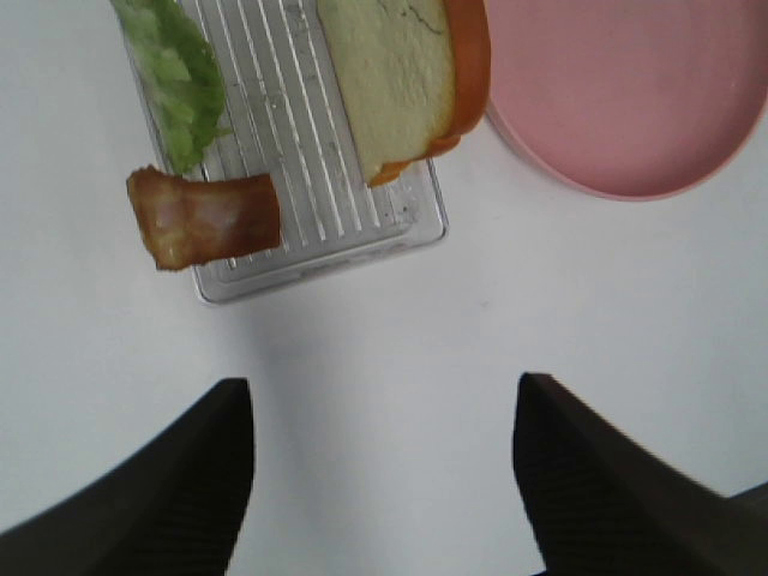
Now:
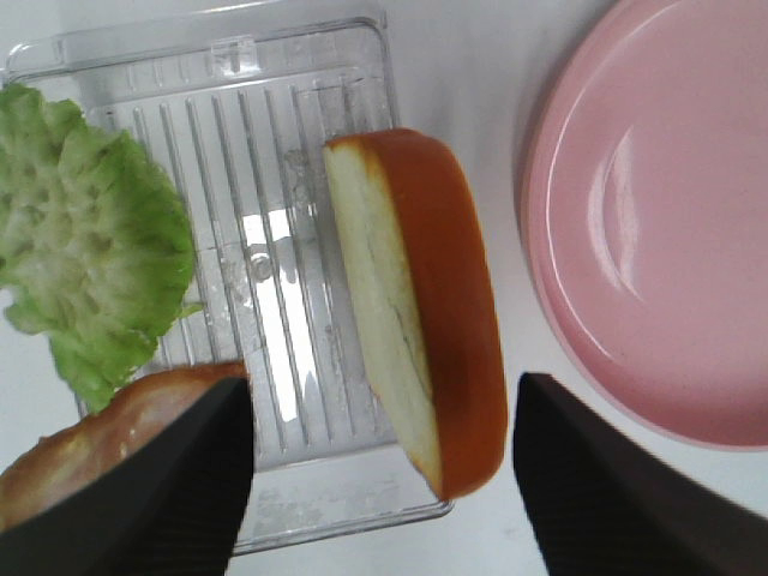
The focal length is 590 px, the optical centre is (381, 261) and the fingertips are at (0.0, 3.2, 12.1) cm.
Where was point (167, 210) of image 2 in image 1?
[200, 52]
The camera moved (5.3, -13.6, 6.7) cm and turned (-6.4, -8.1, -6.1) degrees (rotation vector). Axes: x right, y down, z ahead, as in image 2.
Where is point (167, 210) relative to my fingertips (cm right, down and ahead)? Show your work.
Match in image 1: (200, 52)
Lens distortion: small
With the camera's turn undone = (200, 52) rotated by (6.4, 8.1, 6.1) degrees = (308, -32)
Shift in y = -32 - 210 = -242 px
Pixels from centre = -32 - 261 = -293 px
Depth = (focal length * move down - pixels from centre * move ahead) / shift = (590 * (-13.6) - (-293) * 6.7) / (-242) = (-8024 - (-1963.1)) / (-242) = -6060.9 / (-242) = 25.0 cm
Right of the camera = (x - centre x) * depth / focal length = (167 - 381) * 25.0 / 590 = -9.1 cm
Down from the camera = (y - centre y) * depth / focal length = (210 - 261) * 25.0 / 590 = -2.2 cm
From the fingertips = (right, down, depth) - fingertips = (-9.1, -2.2, 25.0) - (0.0, 3.2, 12.1) = (-9.1, -5.4, 12.9) cm
If I closed now, would that point be between the fingertips? no
